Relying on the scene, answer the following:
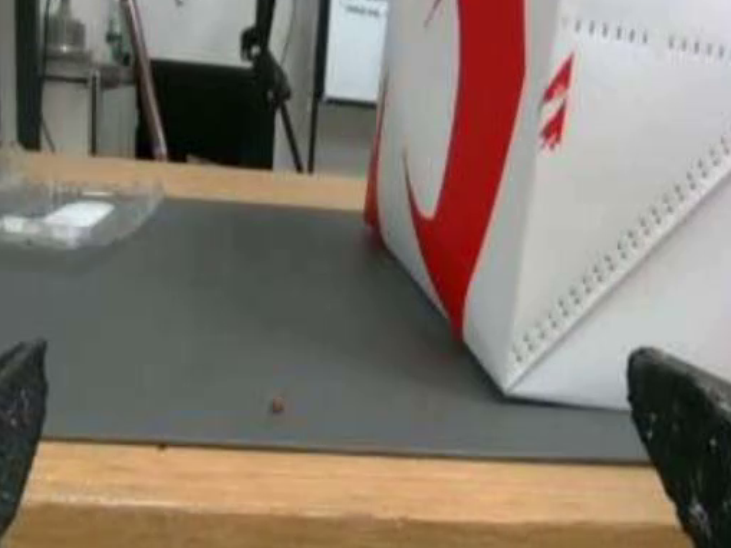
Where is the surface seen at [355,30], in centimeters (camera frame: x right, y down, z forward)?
(-4.7, -65.6, 255.8)

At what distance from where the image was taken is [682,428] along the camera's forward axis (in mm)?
110

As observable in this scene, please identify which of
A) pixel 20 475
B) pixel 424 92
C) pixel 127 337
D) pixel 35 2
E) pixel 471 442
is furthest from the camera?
pixel 35 2

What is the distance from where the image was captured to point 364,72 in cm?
259.4

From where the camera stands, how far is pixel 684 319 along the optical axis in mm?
257

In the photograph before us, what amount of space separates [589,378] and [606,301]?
2.1cm

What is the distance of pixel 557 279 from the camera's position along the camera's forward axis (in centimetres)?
24.7

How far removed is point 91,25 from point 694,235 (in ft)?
8.727

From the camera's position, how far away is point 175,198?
0.580 m

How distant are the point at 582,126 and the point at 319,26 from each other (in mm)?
2384

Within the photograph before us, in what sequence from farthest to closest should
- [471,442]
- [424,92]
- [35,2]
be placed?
[35,2]
[424,92]
[471,442]

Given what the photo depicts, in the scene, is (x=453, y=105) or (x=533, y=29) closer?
(x=533, y=29)

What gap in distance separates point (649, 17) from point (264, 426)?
6.24 inches

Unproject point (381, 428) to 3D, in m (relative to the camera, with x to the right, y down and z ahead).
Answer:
(0.004, 0.037, 0.221)

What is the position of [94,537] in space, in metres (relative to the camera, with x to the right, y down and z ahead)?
(-0.069, 0.050, 0.166)

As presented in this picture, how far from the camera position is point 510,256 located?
0.252m

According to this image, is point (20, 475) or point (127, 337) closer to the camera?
point (20, 475)

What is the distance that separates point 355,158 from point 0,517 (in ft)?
8.943

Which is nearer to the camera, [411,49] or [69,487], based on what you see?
[69,487]

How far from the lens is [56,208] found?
470 mm

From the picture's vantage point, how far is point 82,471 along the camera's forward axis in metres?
0.177

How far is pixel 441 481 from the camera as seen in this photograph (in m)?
0.198

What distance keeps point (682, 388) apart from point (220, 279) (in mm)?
279
